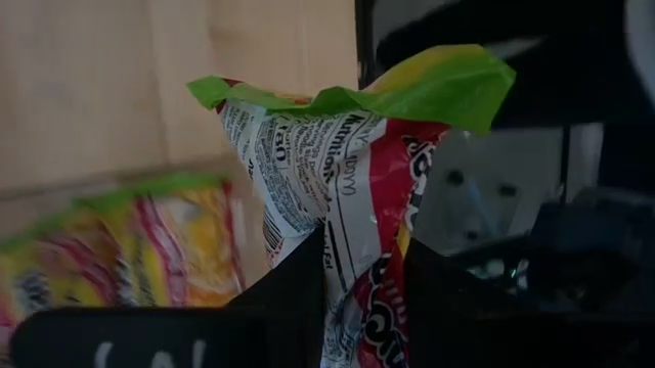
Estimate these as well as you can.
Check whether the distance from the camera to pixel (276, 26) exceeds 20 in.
nope
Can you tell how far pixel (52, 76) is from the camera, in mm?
around 247 mm
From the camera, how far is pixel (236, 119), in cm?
around 13.0 cm
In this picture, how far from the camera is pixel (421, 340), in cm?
around 7.4 cm
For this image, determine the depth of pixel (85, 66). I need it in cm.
around 25.4 cm
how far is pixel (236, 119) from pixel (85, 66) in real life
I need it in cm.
around 20.8 cm
